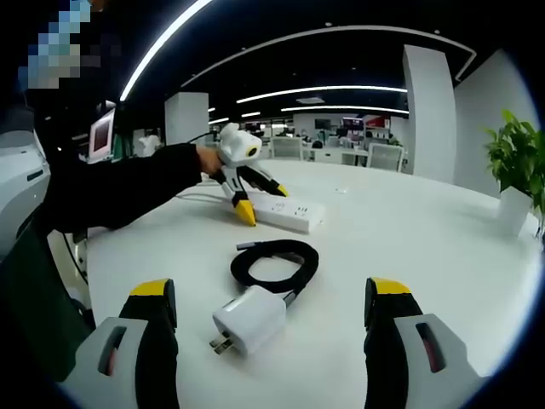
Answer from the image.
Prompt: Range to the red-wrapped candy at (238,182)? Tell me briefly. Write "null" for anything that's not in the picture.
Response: null

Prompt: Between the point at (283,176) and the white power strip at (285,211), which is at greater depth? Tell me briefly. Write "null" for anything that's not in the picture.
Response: The point at (283,176) is further away.

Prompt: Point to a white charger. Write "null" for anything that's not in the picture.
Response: (249,319)

